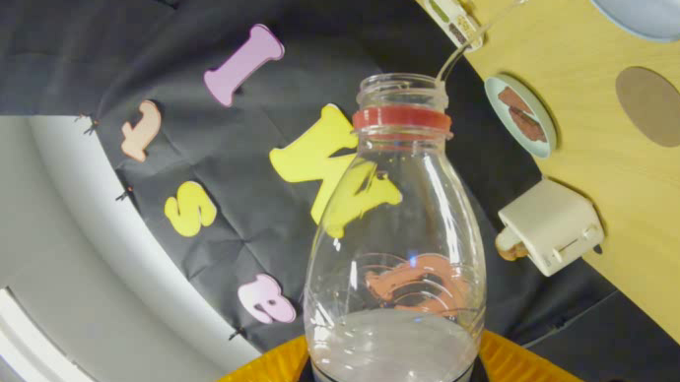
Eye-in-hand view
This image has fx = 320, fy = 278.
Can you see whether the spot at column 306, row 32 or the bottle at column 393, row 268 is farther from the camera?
spot at column 306, row 32
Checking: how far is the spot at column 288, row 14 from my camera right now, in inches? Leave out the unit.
31.4
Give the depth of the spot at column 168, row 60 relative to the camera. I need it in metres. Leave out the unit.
0.978
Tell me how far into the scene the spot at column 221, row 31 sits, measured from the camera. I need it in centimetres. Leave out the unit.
88.0
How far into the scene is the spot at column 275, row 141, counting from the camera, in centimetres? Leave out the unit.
94.4
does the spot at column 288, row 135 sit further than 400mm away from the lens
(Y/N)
Y
